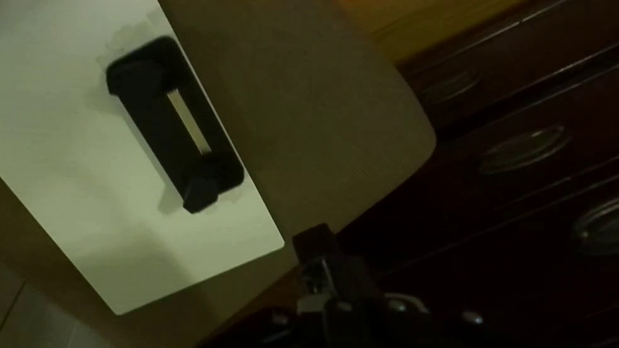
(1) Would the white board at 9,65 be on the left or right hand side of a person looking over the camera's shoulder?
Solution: left
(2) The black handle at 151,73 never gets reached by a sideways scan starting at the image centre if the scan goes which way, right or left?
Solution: right
